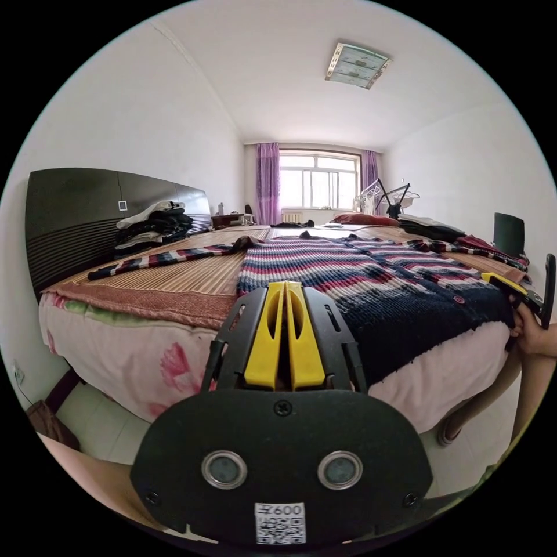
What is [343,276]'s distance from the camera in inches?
10.46

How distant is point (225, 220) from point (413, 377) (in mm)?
2864

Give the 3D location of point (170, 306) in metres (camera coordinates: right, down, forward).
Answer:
(-0.151, 0.032, 0.195)

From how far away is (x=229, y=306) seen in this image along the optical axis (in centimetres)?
21.5

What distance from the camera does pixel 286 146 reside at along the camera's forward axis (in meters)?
3.719

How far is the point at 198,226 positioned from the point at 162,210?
50.21 inches

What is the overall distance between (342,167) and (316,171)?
32.12 inches

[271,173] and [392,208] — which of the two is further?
[271,173]

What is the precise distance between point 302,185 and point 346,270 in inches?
195.37

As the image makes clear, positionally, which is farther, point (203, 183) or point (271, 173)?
point (271, 173)

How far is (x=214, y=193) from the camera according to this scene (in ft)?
8.411

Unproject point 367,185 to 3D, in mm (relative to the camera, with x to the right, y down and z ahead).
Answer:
(2549, -2836, 3890)

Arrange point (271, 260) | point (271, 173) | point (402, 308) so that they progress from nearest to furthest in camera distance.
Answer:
point (402, 308) < point (271, 260) < point (271, 173)

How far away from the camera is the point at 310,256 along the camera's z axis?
39.7 cm

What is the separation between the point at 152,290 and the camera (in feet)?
0.762

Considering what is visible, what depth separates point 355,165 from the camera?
392.1cm

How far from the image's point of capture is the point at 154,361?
5.79 inches

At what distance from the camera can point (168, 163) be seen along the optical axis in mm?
1316

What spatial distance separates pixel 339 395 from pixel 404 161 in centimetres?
529.6

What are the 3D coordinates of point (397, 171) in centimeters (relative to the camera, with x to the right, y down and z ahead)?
(318.6, -303.8, 314.2)

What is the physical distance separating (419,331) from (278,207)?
15.742 ft

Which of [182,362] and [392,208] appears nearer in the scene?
[182,362]

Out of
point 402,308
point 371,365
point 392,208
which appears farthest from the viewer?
point 392,208
